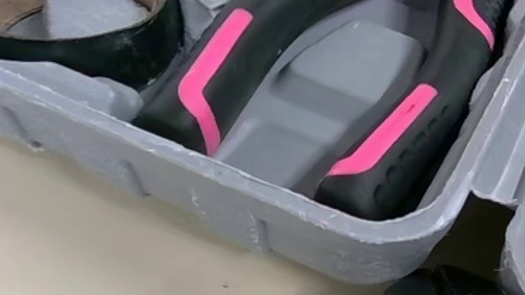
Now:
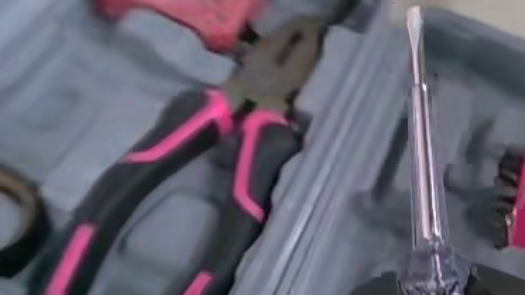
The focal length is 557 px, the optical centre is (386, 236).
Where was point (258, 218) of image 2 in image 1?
[491, 42]
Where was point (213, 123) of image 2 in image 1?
out of view
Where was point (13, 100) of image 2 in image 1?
out of view
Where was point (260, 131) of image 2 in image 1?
out of view
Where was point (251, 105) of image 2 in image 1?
out of view
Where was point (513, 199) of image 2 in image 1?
out of view
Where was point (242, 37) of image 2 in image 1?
out of view
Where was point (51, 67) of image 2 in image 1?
out of view
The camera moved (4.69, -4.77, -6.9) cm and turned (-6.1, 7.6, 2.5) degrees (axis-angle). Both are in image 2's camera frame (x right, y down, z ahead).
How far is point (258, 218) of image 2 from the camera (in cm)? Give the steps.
Match in image 1: (491, 42)
Lens distortion: small
Corrected for the turn = (491, 42) rotated by (6.1, -7.6, -2.5) degrees = (409, -27)
Shift in y = -27 - 218 = -245 px
Pixels from centre = -27 - 236 = -263 px
Depth = (focal length * move down - pixels from centre * move ahead) / shift = (557 * (-4.77) - (-263) * (-6.9)) / (-245) = (-2656.89 - 1814.7) / (-245) = -4471.59 / (-245) = 18.3 cm
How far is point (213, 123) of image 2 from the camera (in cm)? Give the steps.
Match in image 1: out of view, so can't triangulate
Estimated depth ~ 19.1 cm
